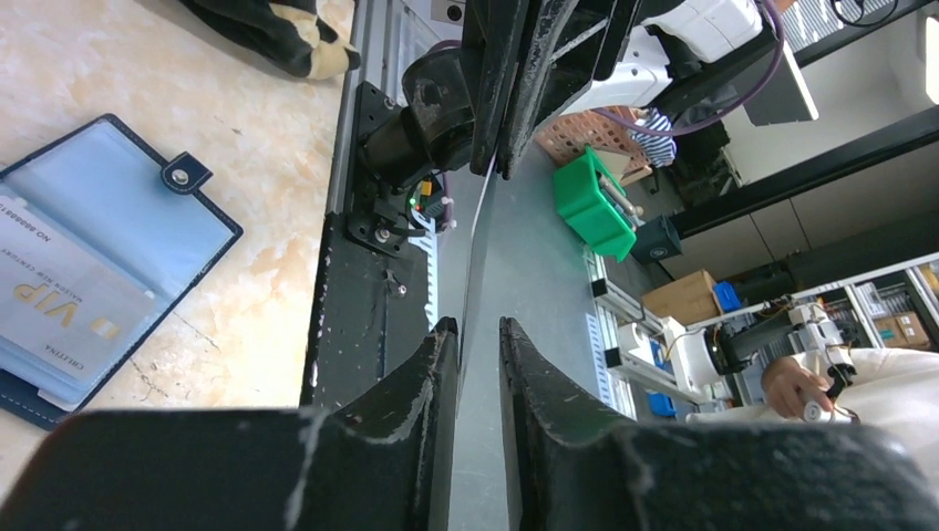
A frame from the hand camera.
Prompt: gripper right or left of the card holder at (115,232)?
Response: right

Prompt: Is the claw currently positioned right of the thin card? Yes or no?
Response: Yes.

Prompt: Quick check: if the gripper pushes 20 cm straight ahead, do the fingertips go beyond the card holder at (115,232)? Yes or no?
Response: Yes.

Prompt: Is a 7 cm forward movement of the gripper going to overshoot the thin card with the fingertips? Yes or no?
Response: Yes.

